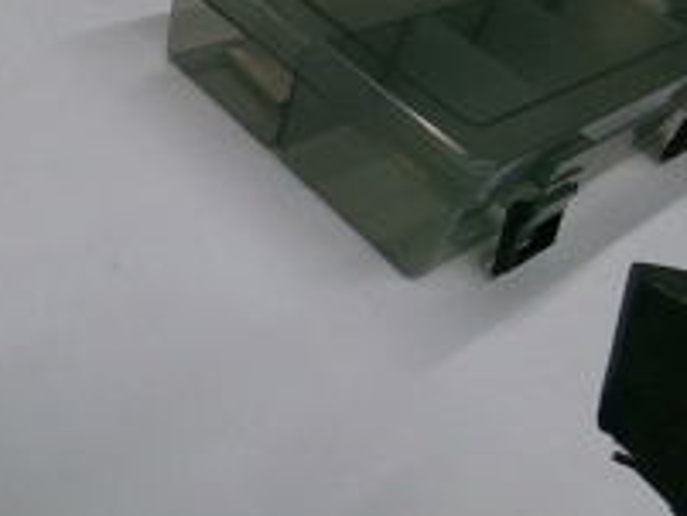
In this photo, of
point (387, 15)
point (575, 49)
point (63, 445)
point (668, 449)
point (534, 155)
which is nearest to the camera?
point (668, 449)

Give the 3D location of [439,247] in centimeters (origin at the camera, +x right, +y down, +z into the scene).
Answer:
(2.5, -0.3, 21.6)

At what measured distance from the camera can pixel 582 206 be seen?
27.8 cm

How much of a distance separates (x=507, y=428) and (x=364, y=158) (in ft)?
0.275

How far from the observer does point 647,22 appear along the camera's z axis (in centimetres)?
29.7

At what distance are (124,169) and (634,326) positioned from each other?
0.162 meters

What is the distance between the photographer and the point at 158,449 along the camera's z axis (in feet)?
0.520

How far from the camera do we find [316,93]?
0.221 m

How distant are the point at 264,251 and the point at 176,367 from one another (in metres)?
0.051

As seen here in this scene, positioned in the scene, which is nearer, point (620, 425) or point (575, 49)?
point (620, 425)

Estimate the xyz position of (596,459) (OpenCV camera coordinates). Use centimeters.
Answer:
(6.2, 5.1, 19.9)

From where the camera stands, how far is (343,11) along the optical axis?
23.1 cm

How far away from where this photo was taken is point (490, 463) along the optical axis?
0.187m

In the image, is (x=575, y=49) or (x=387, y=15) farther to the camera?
(x=575, y=49)

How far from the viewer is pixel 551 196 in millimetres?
223

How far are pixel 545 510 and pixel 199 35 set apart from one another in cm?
17.7

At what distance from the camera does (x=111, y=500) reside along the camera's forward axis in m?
0.146
